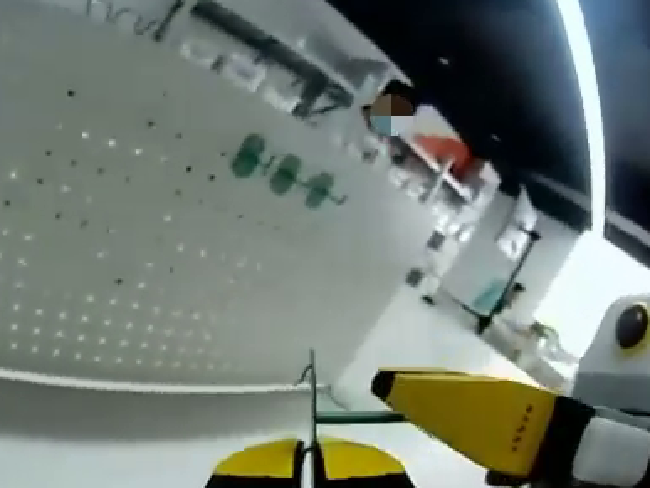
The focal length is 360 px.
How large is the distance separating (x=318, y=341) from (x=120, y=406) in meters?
0.314

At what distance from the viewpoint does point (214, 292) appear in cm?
38.8

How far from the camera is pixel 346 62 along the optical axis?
10.080 ft

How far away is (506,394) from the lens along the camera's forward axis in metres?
0.080

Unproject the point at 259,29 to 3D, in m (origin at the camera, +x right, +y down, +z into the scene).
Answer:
(-0.409, -1.443, 2.049)

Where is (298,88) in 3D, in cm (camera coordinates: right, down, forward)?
(-21.4, -135.0, 287.5)

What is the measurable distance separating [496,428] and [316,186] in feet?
1.156

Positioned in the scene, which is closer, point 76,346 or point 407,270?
point 76,346

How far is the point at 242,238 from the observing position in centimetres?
38.0

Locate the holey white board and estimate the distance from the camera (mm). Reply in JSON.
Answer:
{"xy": [96, 238], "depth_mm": 279}

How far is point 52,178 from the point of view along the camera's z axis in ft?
0.760

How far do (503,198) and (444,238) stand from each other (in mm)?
1405

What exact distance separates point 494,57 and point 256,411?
3.228m

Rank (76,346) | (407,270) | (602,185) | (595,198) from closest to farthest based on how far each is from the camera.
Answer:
(76,346) < (407,270) < (602,185) < (595,198)

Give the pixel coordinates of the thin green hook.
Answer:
[311,408]

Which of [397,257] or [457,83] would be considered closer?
[397,257]

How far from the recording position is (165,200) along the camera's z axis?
307 mm

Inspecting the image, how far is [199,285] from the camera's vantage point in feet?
1.224

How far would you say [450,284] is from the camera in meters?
5.004
